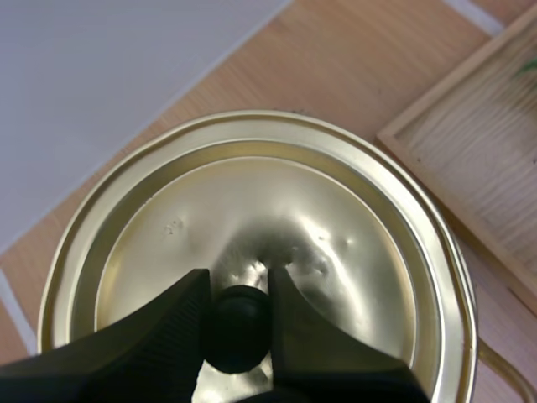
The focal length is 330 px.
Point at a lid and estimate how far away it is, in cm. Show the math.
Location: (237, 189)
Opposite edges: (72, 219), (466, 270)
Apparent span = √((466 − 72)² + (270 − 219)²) = 397 px
Actual span ≈ 16.5 cm
Distance from the camera = focal length × actual span ÷ apparent span = 330 × 16.5 ÷ 397 = 13.7 cm
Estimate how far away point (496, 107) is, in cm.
22.6
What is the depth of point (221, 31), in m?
0.29
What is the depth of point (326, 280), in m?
0.14
